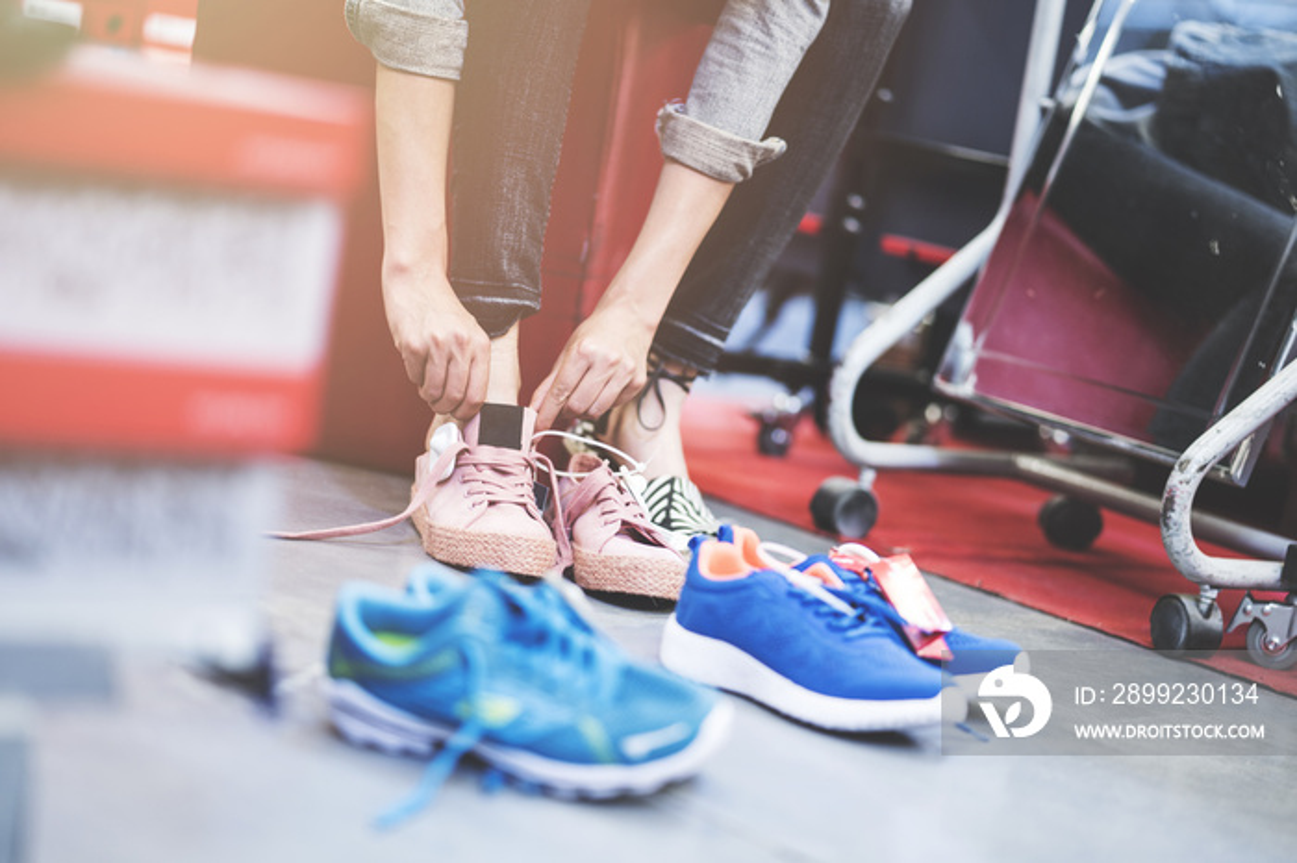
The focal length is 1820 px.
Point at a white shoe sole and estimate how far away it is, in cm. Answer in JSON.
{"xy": [519, 763], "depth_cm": 115.0}
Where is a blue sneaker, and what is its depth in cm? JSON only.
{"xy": [510, 691], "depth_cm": 115.4}
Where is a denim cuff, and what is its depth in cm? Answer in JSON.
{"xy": [712, 147], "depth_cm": 163.3}
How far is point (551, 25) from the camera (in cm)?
163.1
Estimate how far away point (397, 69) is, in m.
1.55
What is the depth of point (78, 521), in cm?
105.3
